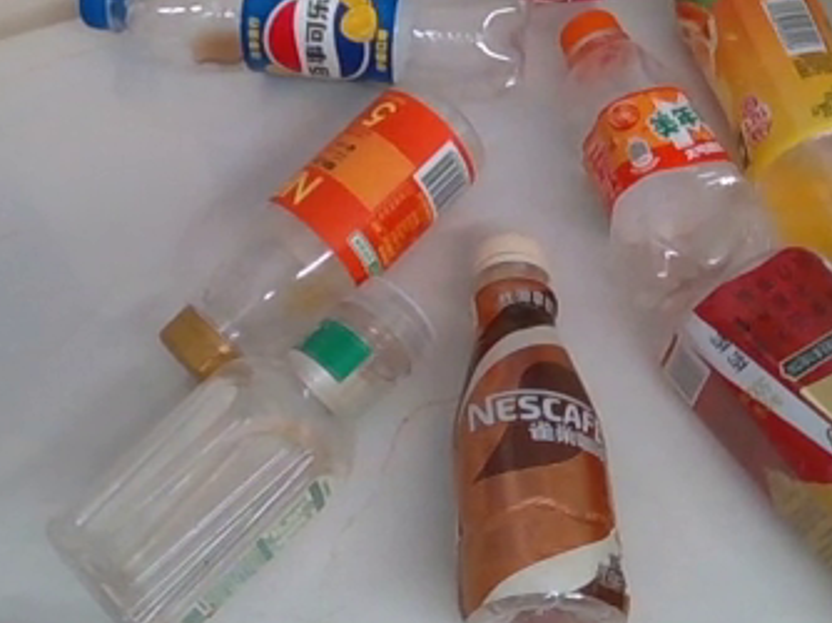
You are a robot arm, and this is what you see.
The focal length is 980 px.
> The bottle at (242, 464) would fall on which page of a book spread, right or left, if the image is printed mirrored?
right
> Is it false that the bottle at (242, 464) sits left of the photo's centre?
no
